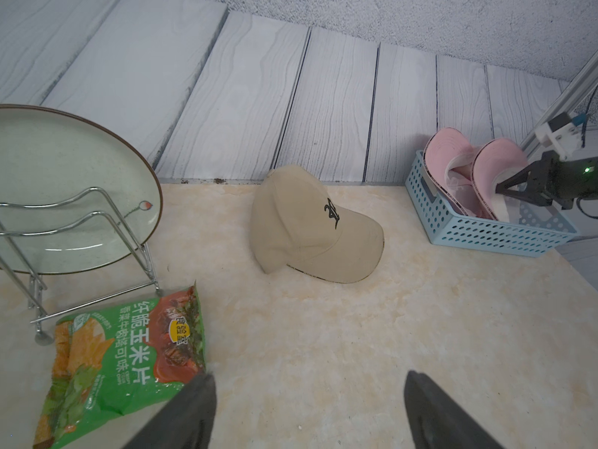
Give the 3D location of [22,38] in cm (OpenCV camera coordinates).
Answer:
(-32.6, -20.5, 31.6)

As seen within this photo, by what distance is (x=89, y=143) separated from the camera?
225mm

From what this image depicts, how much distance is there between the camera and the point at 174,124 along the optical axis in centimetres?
41.2

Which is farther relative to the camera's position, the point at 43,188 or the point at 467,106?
the point at 467,106

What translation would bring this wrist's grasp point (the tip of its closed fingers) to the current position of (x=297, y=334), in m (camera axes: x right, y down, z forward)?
(-0.003, 0.081, 0.231)

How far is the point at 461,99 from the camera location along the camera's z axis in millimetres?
521

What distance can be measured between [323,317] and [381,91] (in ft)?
1.287

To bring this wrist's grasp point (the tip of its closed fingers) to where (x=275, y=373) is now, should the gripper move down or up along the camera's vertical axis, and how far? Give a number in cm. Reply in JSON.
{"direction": "down", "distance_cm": 10.9}

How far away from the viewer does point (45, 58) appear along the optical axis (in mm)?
329

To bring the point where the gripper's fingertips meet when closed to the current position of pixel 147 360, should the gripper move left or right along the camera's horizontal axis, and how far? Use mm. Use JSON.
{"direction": "left", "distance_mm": 145}

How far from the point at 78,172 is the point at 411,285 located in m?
0.450

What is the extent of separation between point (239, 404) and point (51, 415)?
15.5cm

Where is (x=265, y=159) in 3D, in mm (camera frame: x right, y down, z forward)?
(-64, -116, 495)

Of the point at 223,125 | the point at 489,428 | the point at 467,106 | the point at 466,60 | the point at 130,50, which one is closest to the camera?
the point at 489,428

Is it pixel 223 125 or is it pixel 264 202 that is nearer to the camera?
pixel 264 202

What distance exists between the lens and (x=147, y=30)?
0.344 m

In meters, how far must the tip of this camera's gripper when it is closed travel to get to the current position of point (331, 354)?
0.248

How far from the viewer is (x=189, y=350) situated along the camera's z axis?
0.841 ft

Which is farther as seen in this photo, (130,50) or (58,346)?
(130,50)

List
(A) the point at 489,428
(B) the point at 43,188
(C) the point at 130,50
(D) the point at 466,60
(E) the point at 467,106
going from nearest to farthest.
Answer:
(B) the point at 43,188 → (A) the point at 489,428 → (C) the point at 130,50 → (D) the point at 466,60 → (E) the point at 467,106

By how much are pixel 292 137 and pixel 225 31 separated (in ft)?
0.586

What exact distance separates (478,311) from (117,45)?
64.2cm

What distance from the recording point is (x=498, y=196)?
0.469 metres

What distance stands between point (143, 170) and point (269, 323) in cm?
22.0

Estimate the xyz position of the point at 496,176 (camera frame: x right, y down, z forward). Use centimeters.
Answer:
(37.2, -8.5, 47.2)

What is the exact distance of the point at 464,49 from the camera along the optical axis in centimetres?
46.3

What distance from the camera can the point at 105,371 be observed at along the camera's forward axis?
0.722 feet
